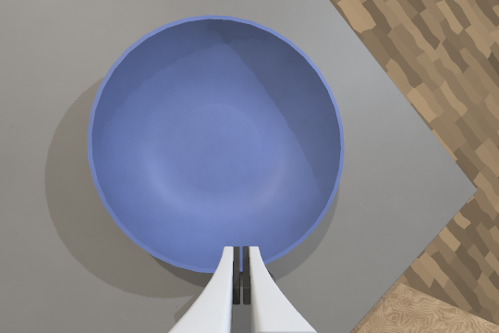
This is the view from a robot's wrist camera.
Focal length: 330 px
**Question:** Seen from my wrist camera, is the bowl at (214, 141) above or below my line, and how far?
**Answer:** 0.8 centimeters up

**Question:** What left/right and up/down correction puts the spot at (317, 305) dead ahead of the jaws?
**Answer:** 6.9 centimeters to the right and 13.5 centimeters down

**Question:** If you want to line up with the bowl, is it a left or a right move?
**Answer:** Left

